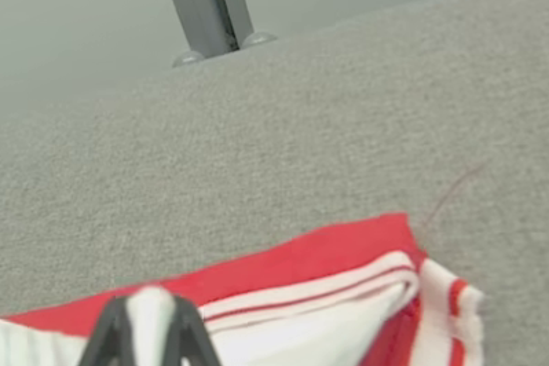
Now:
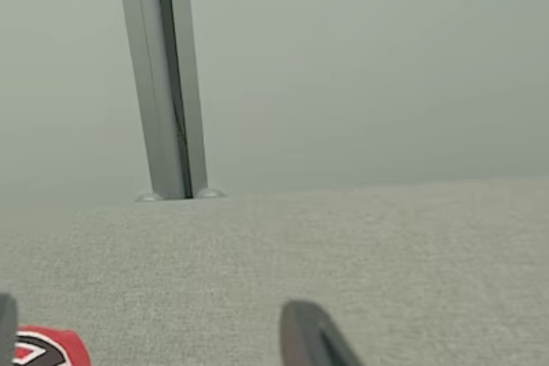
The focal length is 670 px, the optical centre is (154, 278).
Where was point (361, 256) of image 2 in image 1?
[408, 107]
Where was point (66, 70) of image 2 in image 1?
out of view
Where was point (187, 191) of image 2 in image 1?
[230, 38]
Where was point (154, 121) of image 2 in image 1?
out of view
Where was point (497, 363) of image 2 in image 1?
out of view
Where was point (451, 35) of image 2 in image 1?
out of view
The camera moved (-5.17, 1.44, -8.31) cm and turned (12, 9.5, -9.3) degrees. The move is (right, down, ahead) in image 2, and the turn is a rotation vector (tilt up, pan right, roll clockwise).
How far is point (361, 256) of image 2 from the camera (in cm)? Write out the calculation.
In image 1: (408, 107)
Lens distortion: small
Without the rotation = (408, 107) rotated by (-12, -9.5, 9.3) degrees = (294, 286)
Parallax in x = 294 − 361 = -67 px
Pixels from centre = 294 − 154 = 140 px
Depth = (focal length × move right − pixels from centre × move ahead) ÷ parallax = (670 × (-5.17) − 140 × (-8.31)) ÷ (-67) = (-3463.9 − (-1163.4)) ÷ (-67) = -2300.5 ÷ (-67) = 34.3 cm
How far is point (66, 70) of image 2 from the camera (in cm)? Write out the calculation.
In image 1: out of view, so can't triangulate
Estimated depth ≈ 70.9 cm
